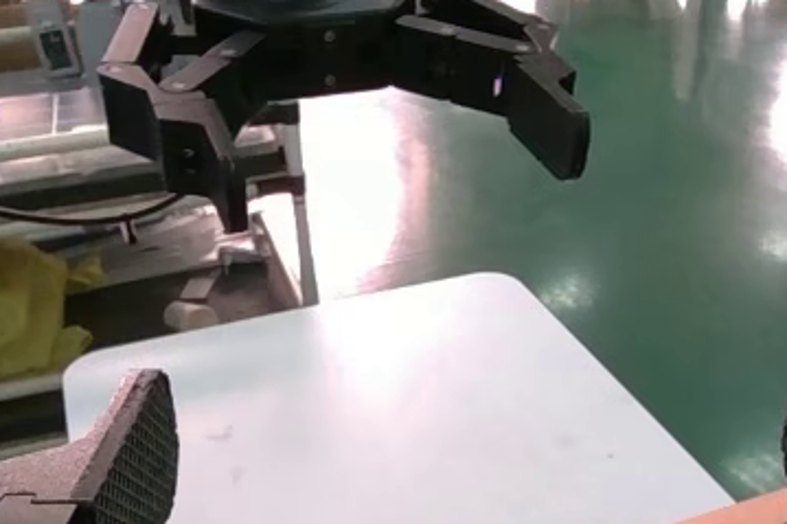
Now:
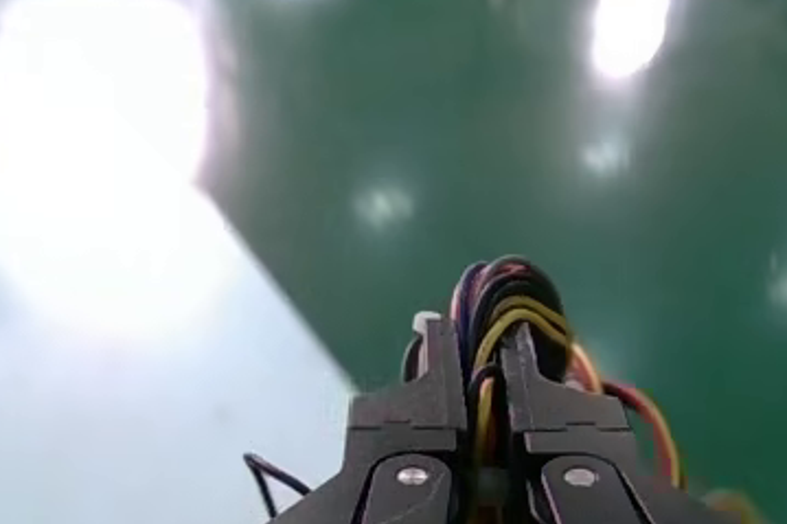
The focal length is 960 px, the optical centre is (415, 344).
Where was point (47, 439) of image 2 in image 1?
[435, 453]
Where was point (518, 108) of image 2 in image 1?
[716, 196]
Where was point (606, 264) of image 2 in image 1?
out of view
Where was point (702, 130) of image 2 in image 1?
out of view
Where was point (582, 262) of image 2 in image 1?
out of view
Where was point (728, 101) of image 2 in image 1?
out of view
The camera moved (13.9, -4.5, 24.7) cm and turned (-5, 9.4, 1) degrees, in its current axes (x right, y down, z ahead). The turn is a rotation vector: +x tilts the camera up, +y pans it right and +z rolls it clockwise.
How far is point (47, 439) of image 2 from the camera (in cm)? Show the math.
In image 1: (435, 453)
Lens distortion: small
Corrected for the turn = (435, 453) rotated by (5, -9.4, -1) degrees = (278, 370)
Shift in x = 278 - 47 = 231 px
Pixels from centre = 278 - 415 = -137 px
Depth = (focal length × move right - pixels from centre × move ahead) / shift = (960 × 13.9 - (-137) × 24.7) / 231 = (13344 - (-3383.9)) / 231 = 16727.9 / 231 = 72.4 cm
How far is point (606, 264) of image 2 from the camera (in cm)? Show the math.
In image 1: out of view, so can't triangulate
Estimated depth ≈ 235.6 cm
